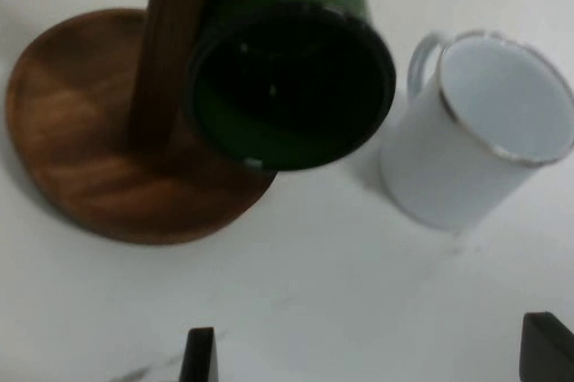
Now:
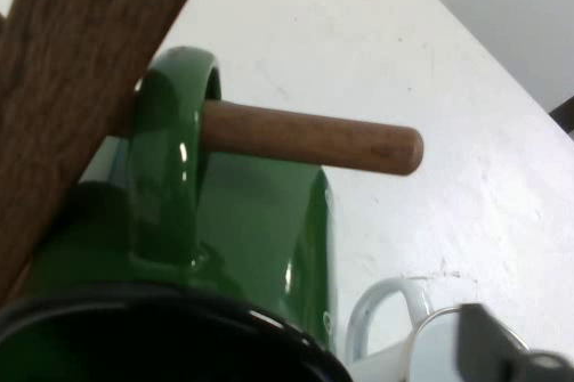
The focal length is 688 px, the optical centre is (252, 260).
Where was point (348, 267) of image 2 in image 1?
[401, 51]
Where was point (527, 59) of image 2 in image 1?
out of view
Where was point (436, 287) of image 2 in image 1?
hidden
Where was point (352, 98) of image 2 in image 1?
out of view
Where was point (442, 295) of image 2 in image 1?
hidden
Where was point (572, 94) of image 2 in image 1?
out of view
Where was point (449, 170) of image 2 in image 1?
out of view
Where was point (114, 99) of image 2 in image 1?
out of view
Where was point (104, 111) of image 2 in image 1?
out of view
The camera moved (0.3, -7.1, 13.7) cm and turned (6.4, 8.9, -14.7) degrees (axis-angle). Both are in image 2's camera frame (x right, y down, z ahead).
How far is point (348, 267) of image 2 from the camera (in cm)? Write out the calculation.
In image 1: (401, 51)
Lens distortion: small
Without the rotation = (401, 51) rotated by (-6.4, -8.9, 14.7) degrees = (327, 165)
Parallax in y = 165 − 267 = -102 px
Pixels from centre = 165 − 260 = -95 px
Depth = (focal length × move down − pixels from centre × move ahead) / parallax = (688 × (-7.1) − (-95) × 13.7) / (-102) = (-4884.8 − (-1301.5)) / (-102) = -3583.3 / (-102) = 35.1 cm
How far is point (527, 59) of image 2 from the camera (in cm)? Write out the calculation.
In image 1: out of view, so can't triangulate
Depth ≈ 85.9 cm
